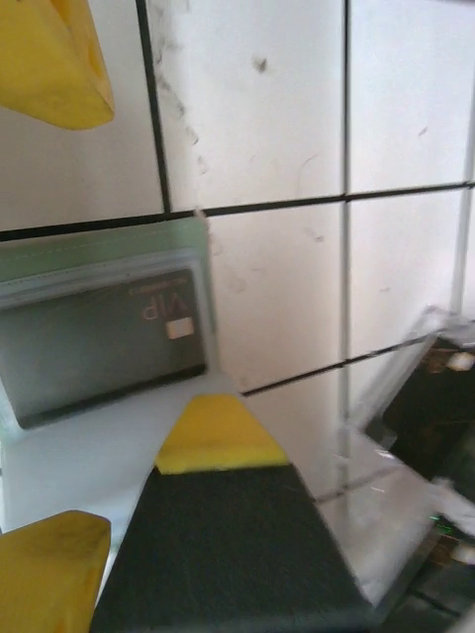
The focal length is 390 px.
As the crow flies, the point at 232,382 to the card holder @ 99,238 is 0.101m.
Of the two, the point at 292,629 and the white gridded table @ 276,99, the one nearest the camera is the point at 292,629.
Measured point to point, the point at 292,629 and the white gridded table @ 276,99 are 0.195m apart.
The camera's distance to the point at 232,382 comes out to 0.212m.
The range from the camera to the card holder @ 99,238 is 0.165m.
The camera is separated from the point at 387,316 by 0.250m.
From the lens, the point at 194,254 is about 0.184m away.
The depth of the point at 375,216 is 0.225m.
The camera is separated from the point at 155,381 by 0.188m.
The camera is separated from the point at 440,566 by 0.244m.
